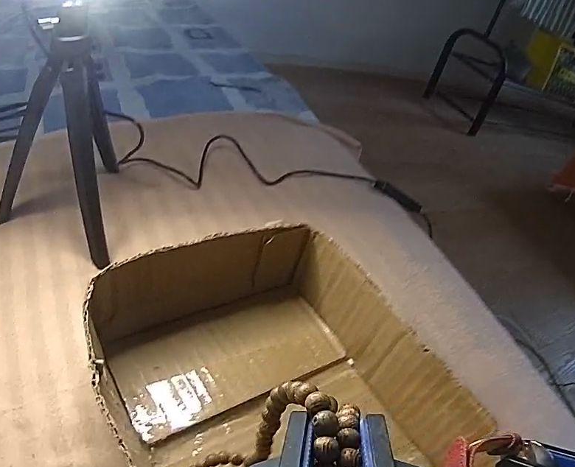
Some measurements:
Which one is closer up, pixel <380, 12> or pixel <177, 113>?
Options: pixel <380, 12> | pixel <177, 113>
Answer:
pixel <177, 113>
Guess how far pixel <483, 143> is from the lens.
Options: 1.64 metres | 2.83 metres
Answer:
1.64 metres
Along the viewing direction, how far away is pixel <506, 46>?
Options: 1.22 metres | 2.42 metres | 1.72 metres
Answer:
1.72 metres
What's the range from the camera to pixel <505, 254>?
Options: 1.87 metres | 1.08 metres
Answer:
1.08 metres
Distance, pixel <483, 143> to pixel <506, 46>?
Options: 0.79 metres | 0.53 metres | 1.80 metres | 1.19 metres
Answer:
0.53 metres
